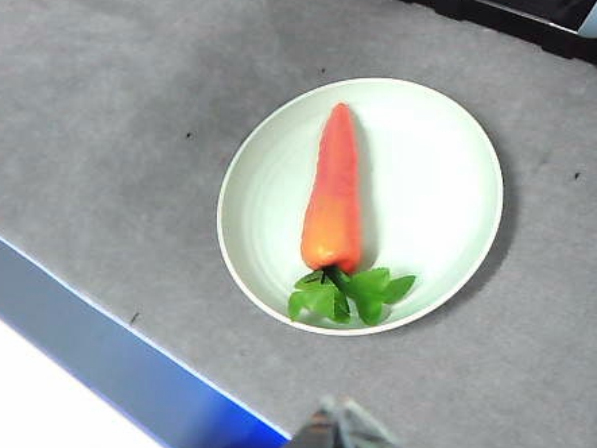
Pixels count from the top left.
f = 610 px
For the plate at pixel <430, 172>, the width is 19.4cm.
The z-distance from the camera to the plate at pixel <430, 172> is 43.3cm.
